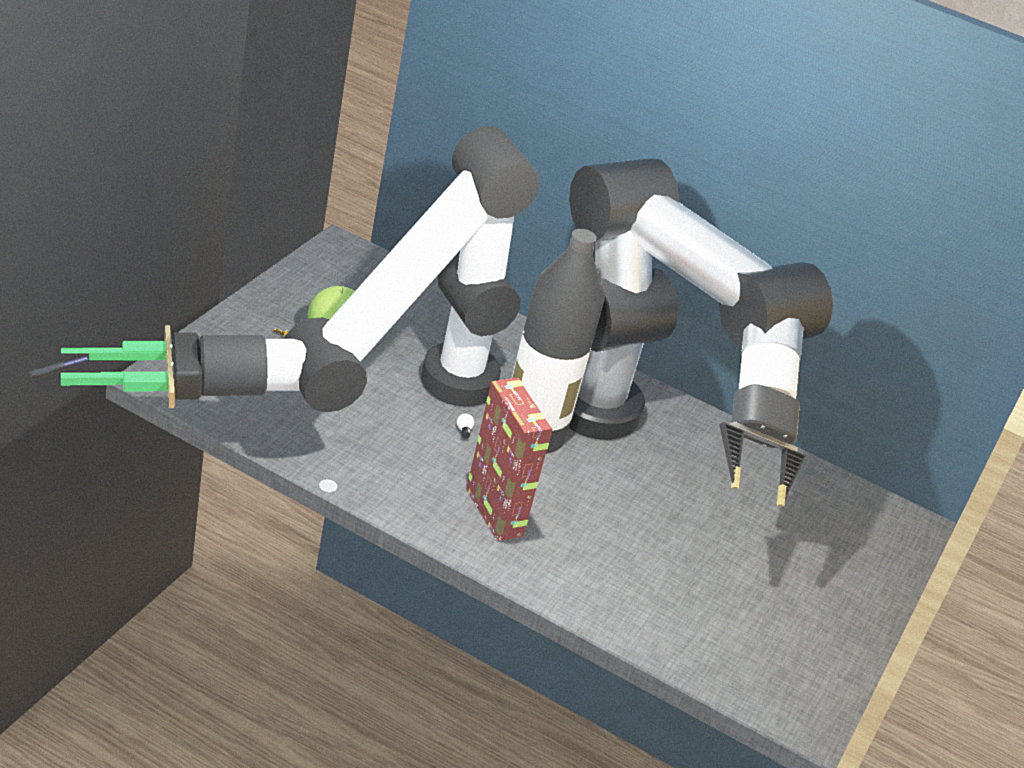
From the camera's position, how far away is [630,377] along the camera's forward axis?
2.120 meters

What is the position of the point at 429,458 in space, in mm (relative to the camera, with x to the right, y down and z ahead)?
(-104, 94, 2040)

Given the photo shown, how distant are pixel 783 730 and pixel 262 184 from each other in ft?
6.117

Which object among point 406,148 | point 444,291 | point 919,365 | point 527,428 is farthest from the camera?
point 406,148

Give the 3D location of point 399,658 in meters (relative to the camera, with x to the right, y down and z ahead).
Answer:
(-0.204, 0.497, 2.918)

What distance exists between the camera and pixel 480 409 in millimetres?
2138

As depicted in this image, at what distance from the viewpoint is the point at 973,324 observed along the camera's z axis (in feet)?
7.099

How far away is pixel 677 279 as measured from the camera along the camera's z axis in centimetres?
235.6

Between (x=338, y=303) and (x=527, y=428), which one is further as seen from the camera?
(x=338, y=303)

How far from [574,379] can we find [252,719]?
105.9 cm

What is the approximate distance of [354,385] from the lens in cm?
192.4

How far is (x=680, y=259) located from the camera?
78.67 inches

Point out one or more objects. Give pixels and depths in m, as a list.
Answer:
- bottle [561, 333]: 1.970 m
- plug [55, 367]: 1.855 m

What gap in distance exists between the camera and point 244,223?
327.9 cm

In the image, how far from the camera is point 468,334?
2.087m

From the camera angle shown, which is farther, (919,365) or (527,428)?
(919,365)

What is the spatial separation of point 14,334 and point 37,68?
0.387 meters

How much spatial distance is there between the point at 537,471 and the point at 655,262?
57.5 cm
